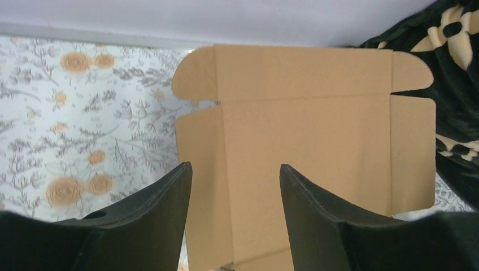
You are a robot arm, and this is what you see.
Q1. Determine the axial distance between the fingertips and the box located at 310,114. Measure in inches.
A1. Still 5.1 inches.

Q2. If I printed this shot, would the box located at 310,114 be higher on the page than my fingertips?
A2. Yes.

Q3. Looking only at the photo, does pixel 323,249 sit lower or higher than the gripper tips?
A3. In the photo, pixel 323,249 appears lower than the gripper tips.

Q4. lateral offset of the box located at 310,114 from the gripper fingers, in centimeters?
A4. Probably 8.7 centimeters to the right.

